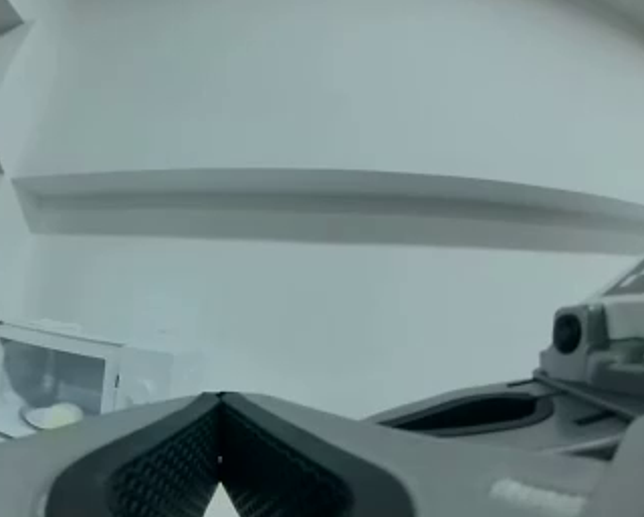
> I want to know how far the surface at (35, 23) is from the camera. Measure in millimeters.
It's 626 mm away.
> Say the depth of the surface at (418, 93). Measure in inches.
That's 36.6 in.
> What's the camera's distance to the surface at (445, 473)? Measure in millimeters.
It's roughly 60 mm from the lens.
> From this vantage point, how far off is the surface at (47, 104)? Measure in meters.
I'd say 0.732 m.
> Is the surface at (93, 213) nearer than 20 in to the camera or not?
No.
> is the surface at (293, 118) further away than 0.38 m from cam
Yes.
